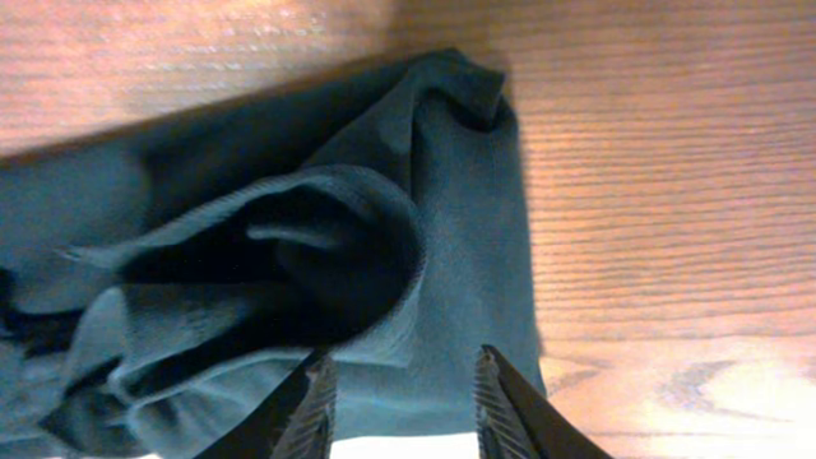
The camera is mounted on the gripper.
left or right from the gripper to the black garment at x=278, y=227: left
the black garment at x=278, y=227 forward separation from the fingertips along the approach axis: 6.6 centimeters
up-down alignment to the black garment at x=278, y=227, tool frame: up: 0.8 centimeters
